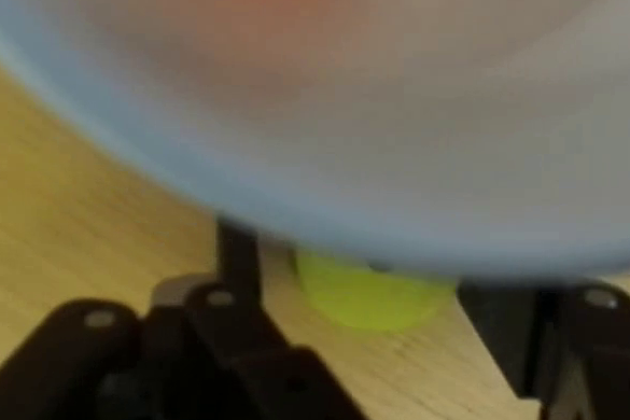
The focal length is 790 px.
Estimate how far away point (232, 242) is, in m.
0.15
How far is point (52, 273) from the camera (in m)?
0.17
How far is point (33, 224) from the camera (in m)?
0.17
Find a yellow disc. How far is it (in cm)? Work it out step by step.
Location: (369, 299)
Edge pixels: (300, 284), (435, 312)
Span in pixels = √((435 − 300)² + (312 − 284)²) = 138 px
Real span ≈ 2.9 cm
Distance from the camera = focal length × real span / span in pixels = 790 × 2.9 / 138 = 16.6 cm
